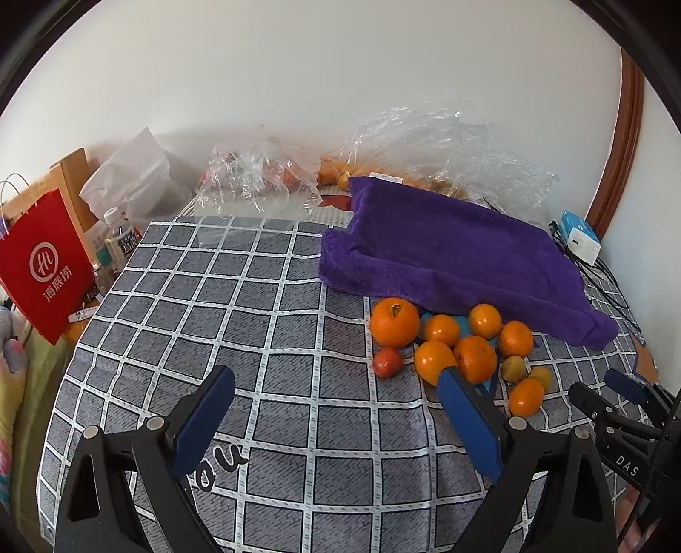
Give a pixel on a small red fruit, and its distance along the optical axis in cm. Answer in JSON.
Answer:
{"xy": [387, 363], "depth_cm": 18.7}

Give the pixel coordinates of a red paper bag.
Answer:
[43, 264]

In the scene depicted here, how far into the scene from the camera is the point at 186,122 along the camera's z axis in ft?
1.360

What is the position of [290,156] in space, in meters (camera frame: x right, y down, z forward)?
(-0.072, -0.218, 0.364)

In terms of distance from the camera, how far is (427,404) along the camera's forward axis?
0.175 m

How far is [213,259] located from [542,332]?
38.8cm

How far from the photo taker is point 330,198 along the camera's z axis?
39.9cm

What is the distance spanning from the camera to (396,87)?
1.199 feet

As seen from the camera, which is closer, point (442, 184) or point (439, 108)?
point (439, 108)

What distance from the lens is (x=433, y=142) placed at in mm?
398

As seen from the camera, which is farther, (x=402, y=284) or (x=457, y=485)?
(x=402, y=284)

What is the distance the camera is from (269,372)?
18.8 cm

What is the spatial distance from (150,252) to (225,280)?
0.127 meters

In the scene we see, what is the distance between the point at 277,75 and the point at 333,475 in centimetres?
59.0

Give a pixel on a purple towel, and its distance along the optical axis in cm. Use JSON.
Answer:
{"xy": [447, 251], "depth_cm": 31.3}

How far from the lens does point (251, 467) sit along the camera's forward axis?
13.5cm

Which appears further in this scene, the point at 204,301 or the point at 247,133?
the point at 247,133

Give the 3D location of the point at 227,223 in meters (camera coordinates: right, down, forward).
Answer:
(-0.136, -0.091, 0.300)

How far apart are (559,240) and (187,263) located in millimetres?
674

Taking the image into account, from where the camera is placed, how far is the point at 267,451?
144 mm
